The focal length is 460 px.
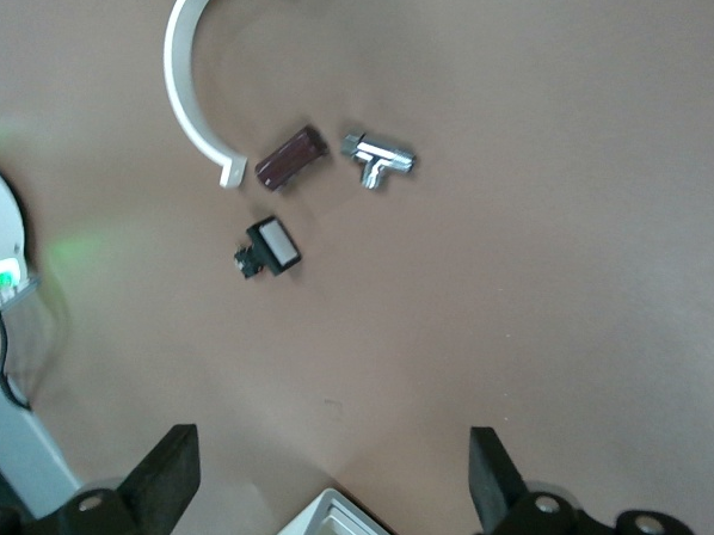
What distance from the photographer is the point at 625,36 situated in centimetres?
30.2

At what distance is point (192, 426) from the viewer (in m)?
0.154

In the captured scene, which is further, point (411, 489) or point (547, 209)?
point (411, 489)

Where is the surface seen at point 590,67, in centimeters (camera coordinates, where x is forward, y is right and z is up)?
(31.4, 15.9, 13.6)

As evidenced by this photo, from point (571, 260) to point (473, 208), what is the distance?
86mm

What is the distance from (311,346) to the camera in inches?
18.66

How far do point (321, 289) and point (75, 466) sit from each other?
556 mm

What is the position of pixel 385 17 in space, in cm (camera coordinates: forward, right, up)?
(35.1, 2.1, 18.9)

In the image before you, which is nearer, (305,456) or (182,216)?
(182,216)

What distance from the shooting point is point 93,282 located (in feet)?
1.834

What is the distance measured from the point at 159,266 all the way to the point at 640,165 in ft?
1.526

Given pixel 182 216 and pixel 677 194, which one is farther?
pixel 182 216

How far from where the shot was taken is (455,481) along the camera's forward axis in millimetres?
466

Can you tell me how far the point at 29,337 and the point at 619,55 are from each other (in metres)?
0.752

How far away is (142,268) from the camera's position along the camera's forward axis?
0.523 metres

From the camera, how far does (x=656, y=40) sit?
29.7 cm

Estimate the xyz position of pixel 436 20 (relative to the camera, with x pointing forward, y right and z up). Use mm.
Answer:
(338, 58, 180)

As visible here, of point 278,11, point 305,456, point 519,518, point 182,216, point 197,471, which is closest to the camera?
point 519,518

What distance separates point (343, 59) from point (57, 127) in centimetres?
33.7

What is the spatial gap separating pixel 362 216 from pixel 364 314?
0.310 ft

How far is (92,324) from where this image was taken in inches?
23.01

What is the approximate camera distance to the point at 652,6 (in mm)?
293

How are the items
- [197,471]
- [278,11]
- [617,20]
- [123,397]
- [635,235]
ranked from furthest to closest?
[123,397]
[278,11]
[635,235]
[617,20]
[197,471]
